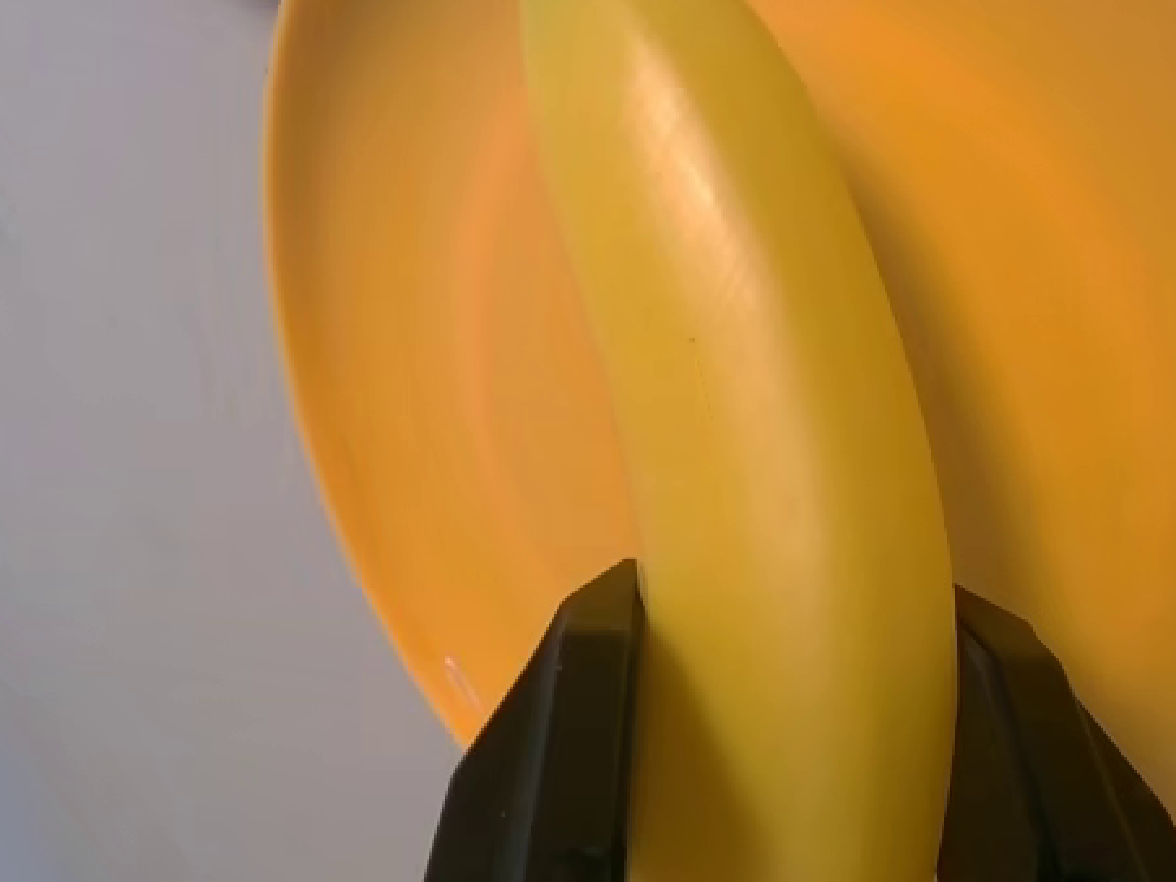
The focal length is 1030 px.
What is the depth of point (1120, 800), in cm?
8.7
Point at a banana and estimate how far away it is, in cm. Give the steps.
Location: (748, 469)
Edge pixels: (629, 484), (929, 451)
Size in the image = √((929 − 629)² + (484 − 451)²) = 302 px
Real size ≈ 2.9 cm
Distance from the camera = focal length × real size / size in the image = 1030 × 2.9 / 302 = 9.9 cm
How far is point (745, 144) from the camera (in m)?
0.09
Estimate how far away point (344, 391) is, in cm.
19.5
